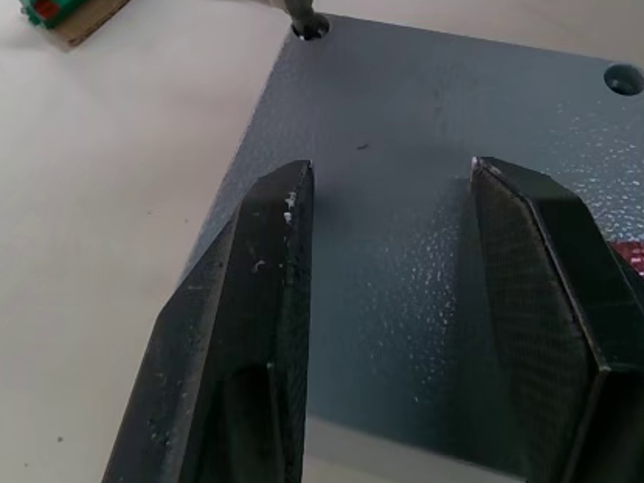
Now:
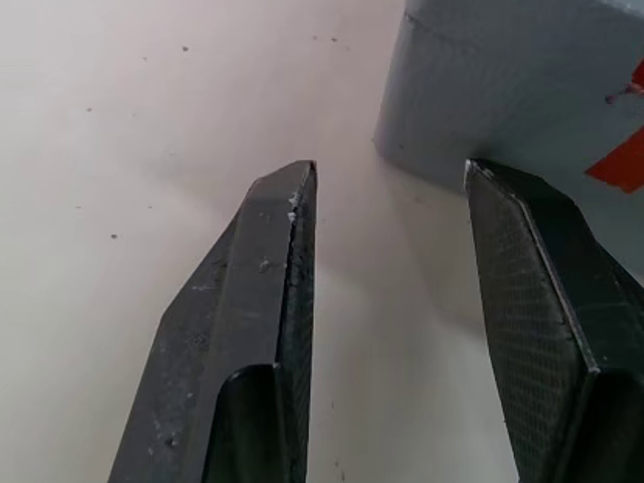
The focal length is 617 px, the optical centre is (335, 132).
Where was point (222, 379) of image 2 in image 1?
on the gripper
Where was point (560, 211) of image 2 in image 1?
on the gripper
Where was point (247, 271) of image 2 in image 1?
on the gripper
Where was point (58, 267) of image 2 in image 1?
out of view
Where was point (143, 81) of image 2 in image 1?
[28, 477]
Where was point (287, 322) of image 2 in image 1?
on the gripper
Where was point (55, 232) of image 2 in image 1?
out of view
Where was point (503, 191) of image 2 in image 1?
on the gripper
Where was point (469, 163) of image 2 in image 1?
on the gripper
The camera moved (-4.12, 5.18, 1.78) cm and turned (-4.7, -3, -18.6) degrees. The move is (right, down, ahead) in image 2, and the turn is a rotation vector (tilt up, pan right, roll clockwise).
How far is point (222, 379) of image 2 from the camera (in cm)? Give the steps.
Match in image 1: it moves with the camera, so can't triangulate
Estimated depth ≈ 5.7 cm
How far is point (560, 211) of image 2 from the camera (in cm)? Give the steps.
Match in image 1: it moves with the camera, so can't triangulate
Estimated depth ≈ 7.5 cm
